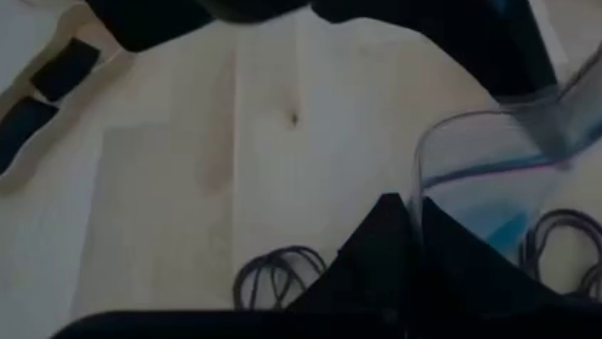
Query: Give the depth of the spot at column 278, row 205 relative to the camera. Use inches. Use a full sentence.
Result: The estimated depth of the spot at column 278, row 205 from the camera is 10.5 in.
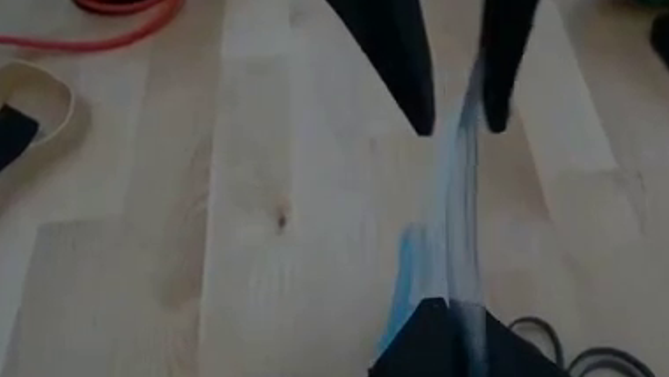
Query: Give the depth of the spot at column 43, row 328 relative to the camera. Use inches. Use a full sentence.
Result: The estimated depth of the spot at column 43, row 328 from the camera is 10.7 in.
